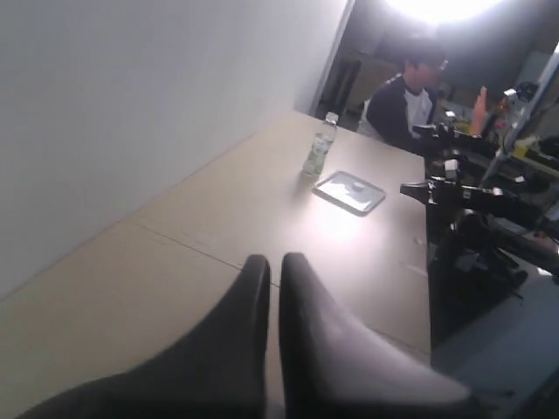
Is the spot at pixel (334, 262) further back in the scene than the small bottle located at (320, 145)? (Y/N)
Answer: N
